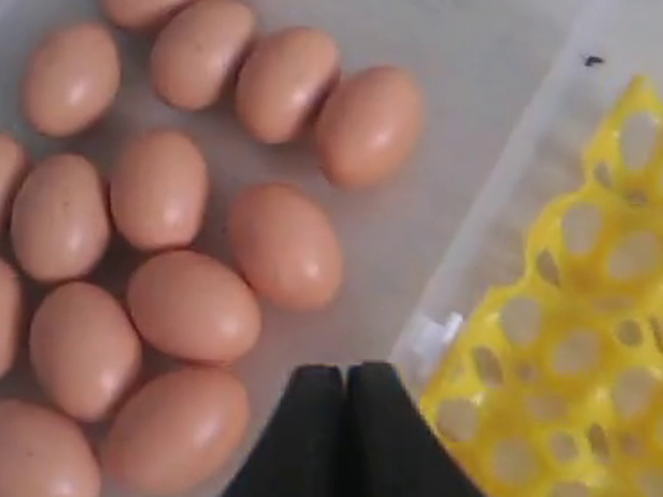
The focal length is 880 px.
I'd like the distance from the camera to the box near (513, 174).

0.402 meters.

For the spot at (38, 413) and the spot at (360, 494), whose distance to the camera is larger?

The spot at (38, 413).

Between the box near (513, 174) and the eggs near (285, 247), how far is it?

0.120 meters.

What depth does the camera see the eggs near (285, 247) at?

0.349 meters.

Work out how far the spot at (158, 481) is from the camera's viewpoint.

0.336 meters.

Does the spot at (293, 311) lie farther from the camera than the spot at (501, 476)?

Yes.

